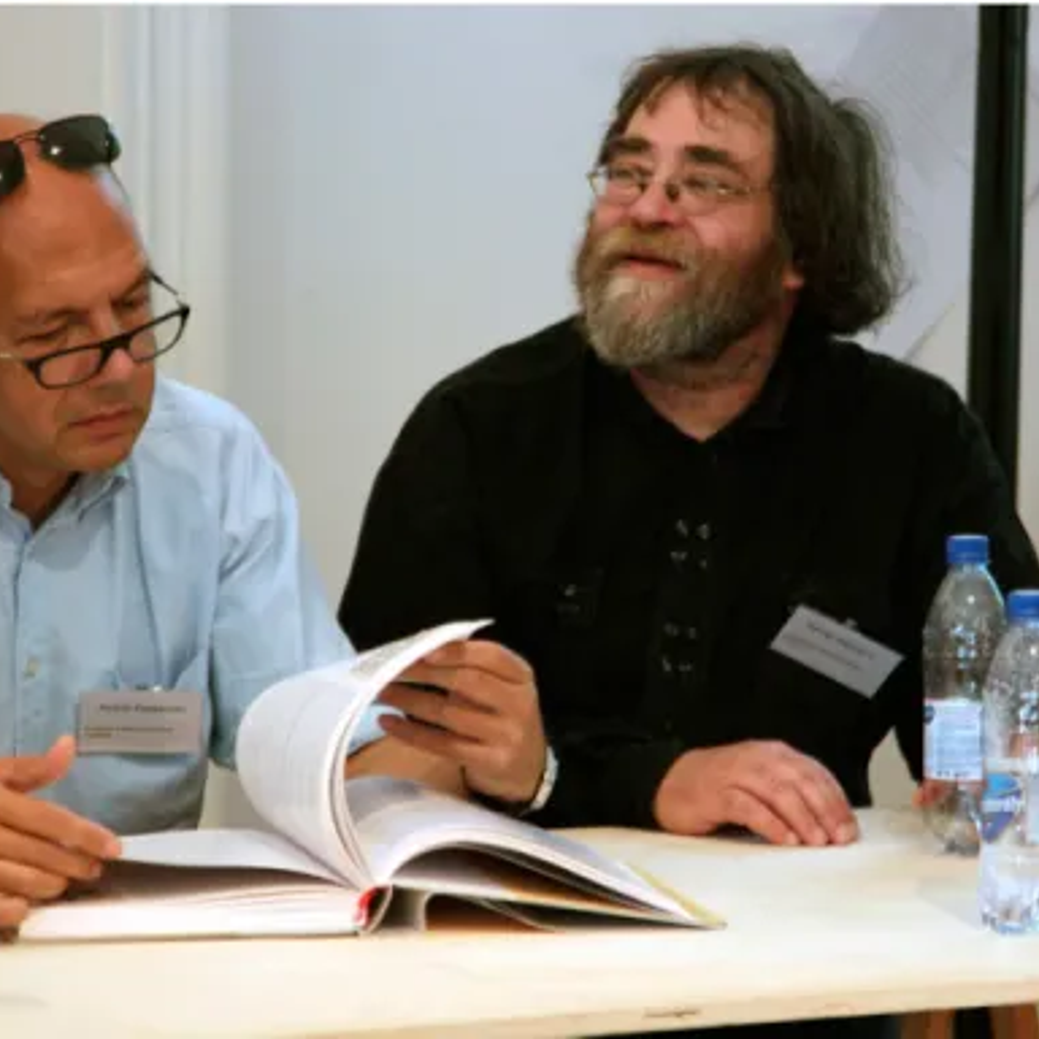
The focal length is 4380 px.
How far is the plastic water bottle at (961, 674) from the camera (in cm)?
345.1
